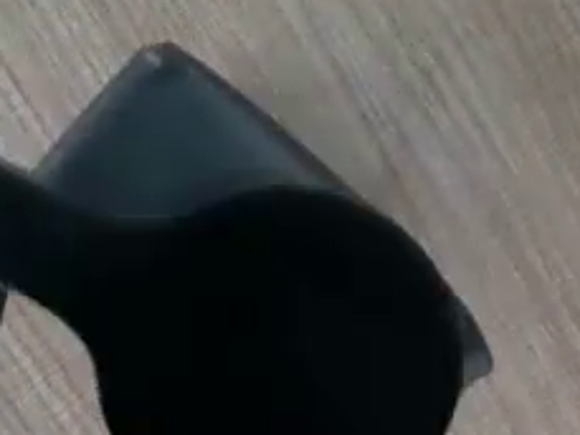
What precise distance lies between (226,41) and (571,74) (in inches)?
3.23

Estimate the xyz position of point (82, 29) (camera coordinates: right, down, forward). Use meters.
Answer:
(-0.047, -0.043, 0.188)

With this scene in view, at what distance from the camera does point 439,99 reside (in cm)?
19.7

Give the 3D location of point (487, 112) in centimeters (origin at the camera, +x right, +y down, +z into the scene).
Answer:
(4.6, -2.5, 19.9)

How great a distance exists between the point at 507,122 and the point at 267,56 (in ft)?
0.194

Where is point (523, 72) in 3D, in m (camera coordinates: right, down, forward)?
(0.055, -0.034, 0.199)

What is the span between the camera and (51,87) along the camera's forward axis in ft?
0.617

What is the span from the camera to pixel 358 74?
0.195 metres

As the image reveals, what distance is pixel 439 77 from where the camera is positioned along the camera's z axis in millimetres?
197

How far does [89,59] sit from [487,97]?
9.3 cm

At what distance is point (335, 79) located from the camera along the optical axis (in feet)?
0.638

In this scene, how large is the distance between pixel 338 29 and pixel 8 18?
0.245ft

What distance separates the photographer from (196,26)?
191 mm

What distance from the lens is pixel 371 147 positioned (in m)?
0.196

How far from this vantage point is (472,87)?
198 mm

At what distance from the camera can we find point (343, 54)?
19.5 centimetres
